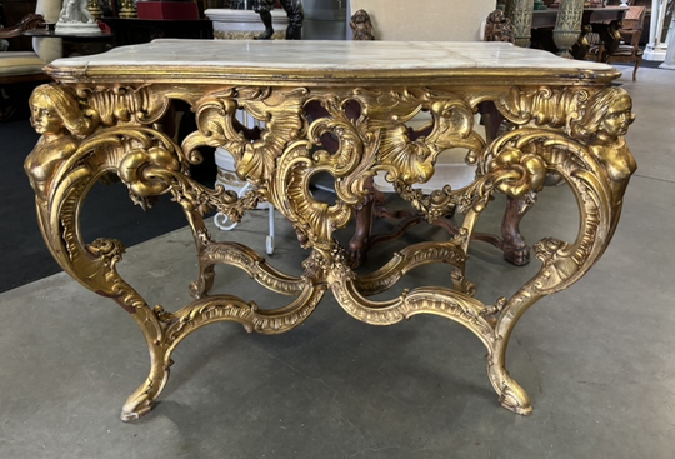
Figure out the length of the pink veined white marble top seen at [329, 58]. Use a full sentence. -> At full length, the pink veined white marble top seen at [329, 58] measures close to 1.18 m.
